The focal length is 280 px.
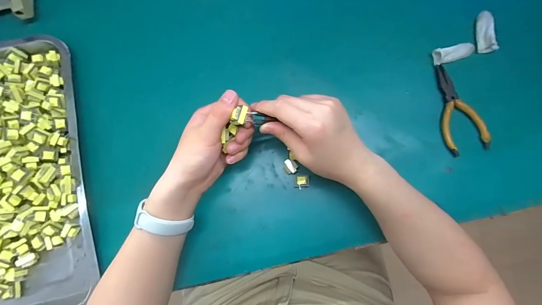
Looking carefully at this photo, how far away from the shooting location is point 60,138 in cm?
37.3

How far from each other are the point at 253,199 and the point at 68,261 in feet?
0.86

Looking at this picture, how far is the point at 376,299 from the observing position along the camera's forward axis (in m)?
0.47

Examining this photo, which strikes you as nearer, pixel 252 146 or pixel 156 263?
pixel 156 263

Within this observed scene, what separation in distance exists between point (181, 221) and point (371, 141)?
0.898 feet

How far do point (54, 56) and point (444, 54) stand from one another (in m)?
0.56

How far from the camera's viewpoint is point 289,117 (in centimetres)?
27.5

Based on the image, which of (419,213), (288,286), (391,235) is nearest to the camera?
(419,213)

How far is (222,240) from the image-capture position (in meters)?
0.37

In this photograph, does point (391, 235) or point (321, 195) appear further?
point (321, 195)

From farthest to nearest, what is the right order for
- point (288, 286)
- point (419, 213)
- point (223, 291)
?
1. point (223, 291)
2. point (288, 286)
3. point (419, 213)

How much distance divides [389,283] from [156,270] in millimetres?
442

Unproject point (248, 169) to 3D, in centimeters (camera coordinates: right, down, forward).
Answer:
(-3.0, 2.2, 38.2)

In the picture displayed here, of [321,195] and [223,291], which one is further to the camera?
[223,291]

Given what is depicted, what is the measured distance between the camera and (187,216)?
326 millimetres

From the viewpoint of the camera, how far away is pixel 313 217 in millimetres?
381

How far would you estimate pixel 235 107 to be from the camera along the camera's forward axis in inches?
11.54

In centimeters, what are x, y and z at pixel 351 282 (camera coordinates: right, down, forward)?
(13.5, 21.9, 47.2)

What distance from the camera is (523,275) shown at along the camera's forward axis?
2.654 feet

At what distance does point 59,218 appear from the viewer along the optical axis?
371 millimetres

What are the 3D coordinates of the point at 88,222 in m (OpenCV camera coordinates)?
(-0.239, 0.091, 0.369)

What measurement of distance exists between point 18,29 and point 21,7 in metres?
0.04

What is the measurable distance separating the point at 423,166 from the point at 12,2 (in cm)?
61.7
